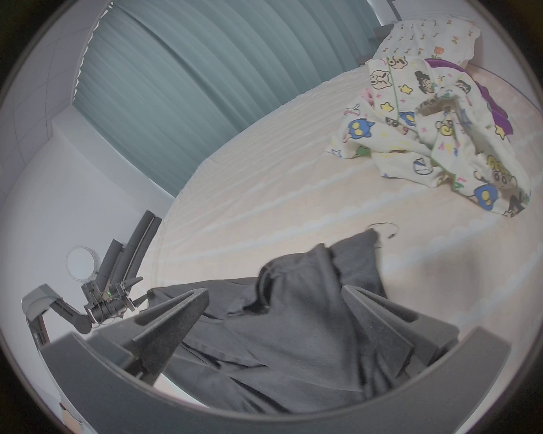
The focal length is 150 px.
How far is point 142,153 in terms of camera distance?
1.594m

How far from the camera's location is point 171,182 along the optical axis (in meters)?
2.050

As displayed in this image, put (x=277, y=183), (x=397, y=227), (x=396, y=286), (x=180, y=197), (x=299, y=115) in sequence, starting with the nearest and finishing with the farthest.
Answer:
(x=396, y=286) < (x=397, y=227) < (x=277, y=183) < (x=299, y=115) < (x=180, y=197)

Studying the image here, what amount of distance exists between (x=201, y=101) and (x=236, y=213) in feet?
5.043

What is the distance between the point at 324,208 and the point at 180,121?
190.9 cm

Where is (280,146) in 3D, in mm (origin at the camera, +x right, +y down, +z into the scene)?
(28, -222, 431)

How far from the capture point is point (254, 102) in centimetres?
114.9

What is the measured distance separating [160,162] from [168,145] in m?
0.371

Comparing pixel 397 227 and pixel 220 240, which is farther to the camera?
pixel 220 240

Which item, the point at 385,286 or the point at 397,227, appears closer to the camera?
the point at 385,286

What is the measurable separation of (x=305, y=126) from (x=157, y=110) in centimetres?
186.8

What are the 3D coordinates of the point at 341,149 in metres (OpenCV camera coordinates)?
(0.131, -0.126, 0.243)

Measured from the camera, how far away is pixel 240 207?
1.153 ft

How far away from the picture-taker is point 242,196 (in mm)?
376

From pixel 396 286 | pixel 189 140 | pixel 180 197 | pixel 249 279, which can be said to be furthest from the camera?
pixel 189 140

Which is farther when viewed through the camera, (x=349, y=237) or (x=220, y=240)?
(x=220, y=240)

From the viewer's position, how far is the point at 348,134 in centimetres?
19.1

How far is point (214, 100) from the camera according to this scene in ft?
3.752

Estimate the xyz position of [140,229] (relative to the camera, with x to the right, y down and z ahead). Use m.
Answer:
(-1.888, 0.174, 1.677)

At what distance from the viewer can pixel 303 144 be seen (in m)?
0.352

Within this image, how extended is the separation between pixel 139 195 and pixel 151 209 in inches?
11.72

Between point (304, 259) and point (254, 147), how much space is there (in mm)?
554

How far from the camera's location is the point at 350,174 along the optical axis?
8.34 inches
